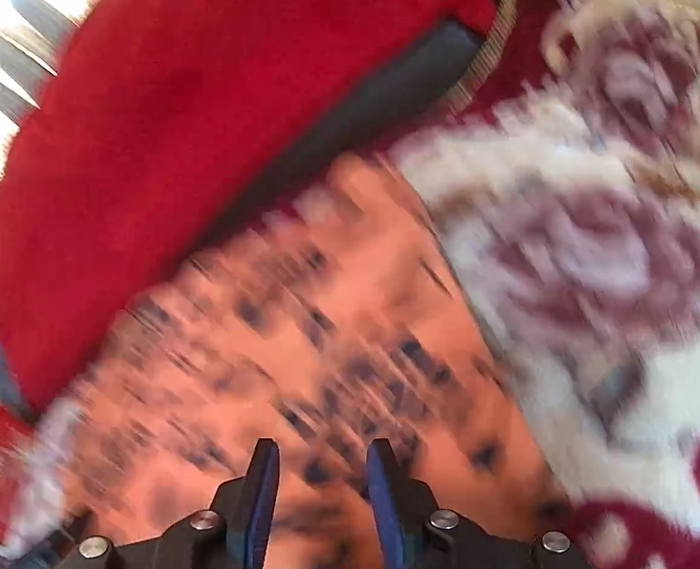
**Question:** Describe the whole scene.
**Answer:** A dark two-fingered gripper is held over an orange, dark-patterned piece of fabric lying on a cream and deep red flowered textile. A large red, fabric-covered object with a dark edge is beside it, and the picture is blurred by motion.

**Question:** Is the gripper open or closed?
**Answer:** Open

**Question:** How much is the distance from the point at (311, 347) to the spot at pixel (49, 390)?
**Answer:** 824 mm

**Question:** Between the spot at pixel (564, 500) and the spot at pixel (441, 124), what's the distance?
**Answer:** 351 mm

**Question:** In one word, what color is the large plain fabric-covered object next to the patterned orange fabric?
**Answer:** Red

